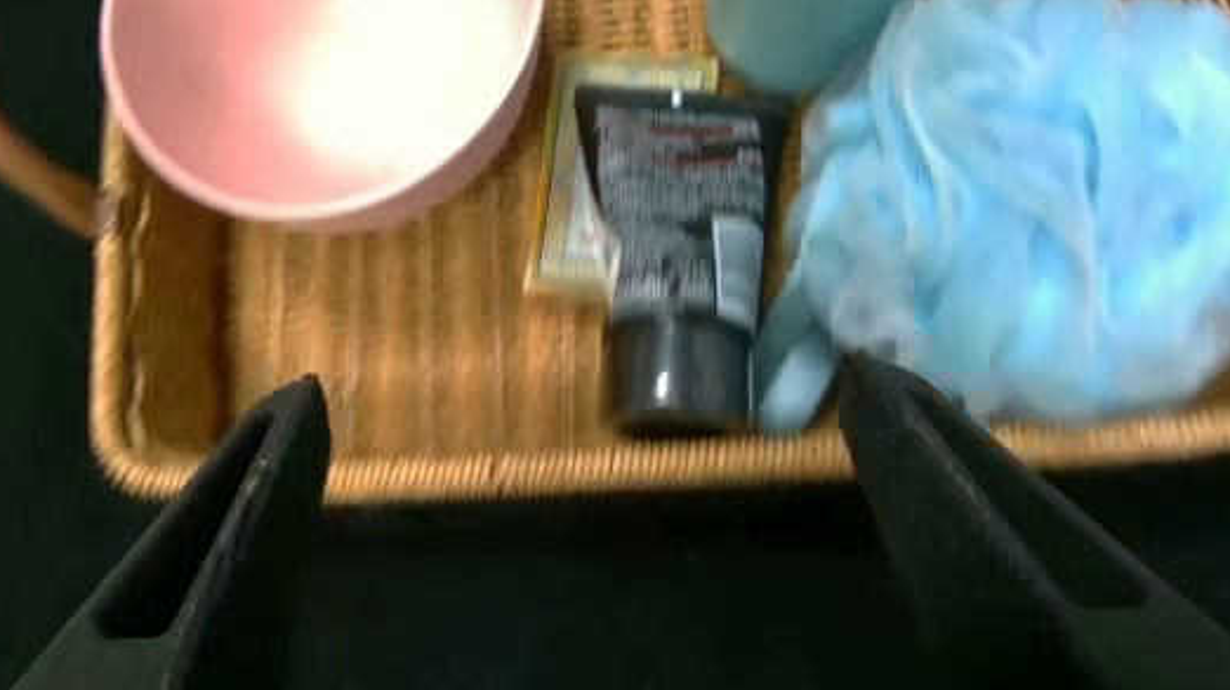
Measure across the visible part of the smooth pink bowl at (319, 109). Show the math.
Physical size ≈ 13.0 cm
Edges: (116, 113), (519, 113)
Size in the image = 519 - 116 = 403 px
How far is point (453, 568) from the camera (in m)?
0.292
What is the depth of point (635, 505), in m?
0.288
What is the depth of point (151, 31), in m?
0.255
